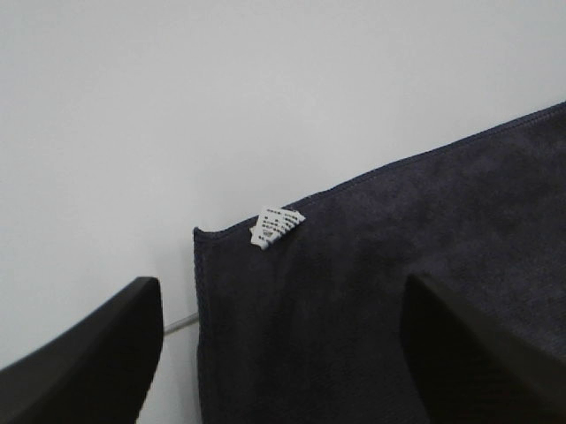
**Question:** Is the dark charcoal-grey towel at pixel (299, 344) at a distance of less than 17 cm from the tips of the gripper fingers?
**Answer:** yep

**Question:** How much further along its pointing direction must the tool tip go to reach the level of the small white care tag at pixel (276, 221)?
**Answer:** 0.100 m

